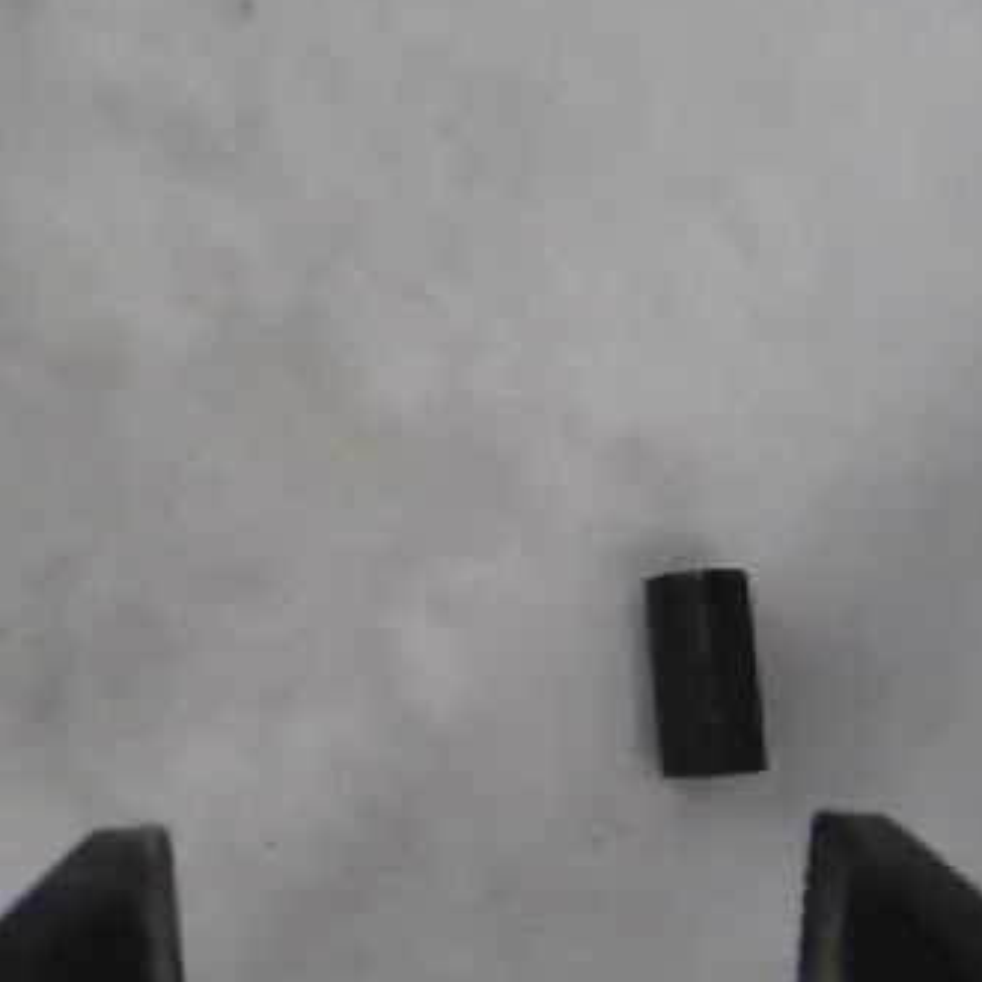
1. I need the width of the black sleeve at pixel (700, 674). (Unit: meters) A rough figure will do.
~0.02 m
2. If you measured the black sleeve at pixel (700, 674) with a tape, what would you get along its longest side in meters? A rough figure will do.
~0.04 m
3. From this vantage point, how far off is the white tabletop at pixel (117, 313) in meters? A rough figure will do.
~0.25 m
